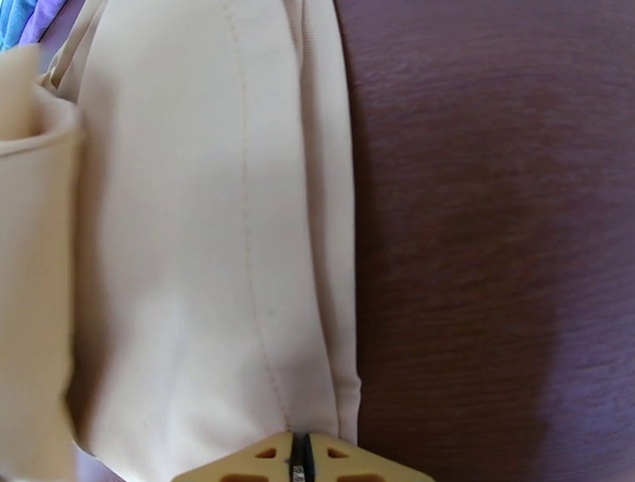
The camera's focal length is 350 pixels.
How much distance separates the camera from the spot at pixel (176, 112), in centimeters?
9.4
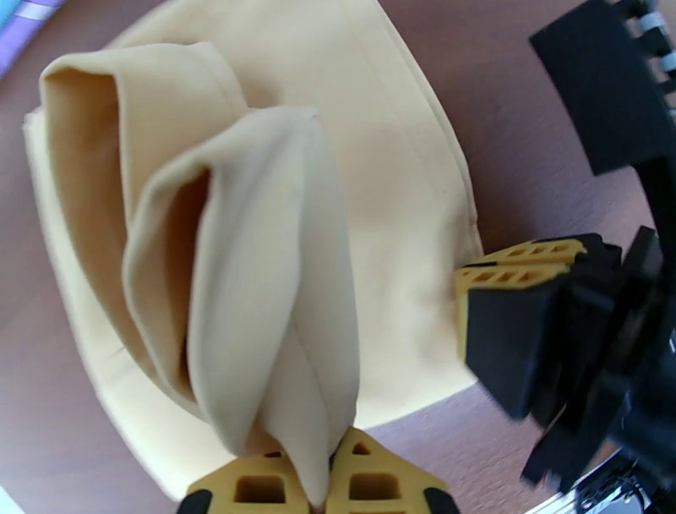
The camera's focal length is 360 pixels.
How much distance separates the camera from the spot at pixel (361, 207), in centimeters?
15.3
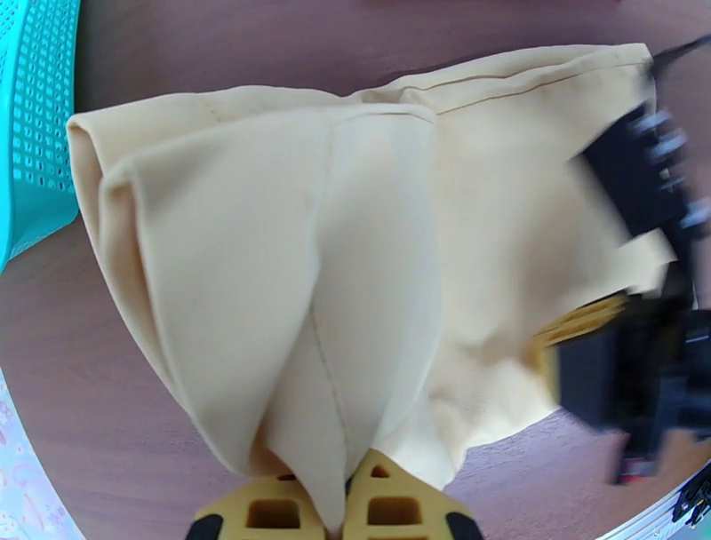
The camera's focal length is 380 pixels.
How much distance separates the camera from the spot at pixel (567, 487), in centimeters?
23.0
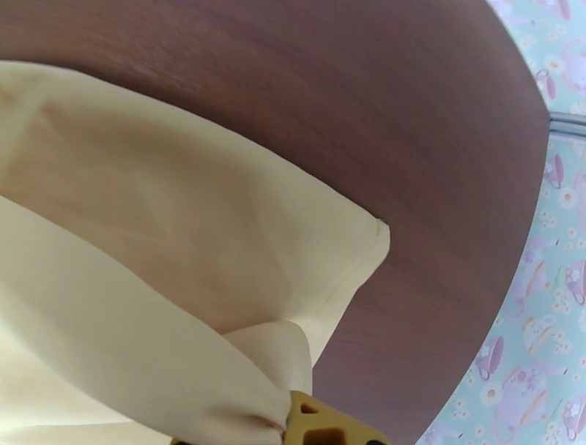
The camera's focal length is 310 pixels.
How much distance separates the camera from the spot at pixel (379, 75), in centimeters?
16.8
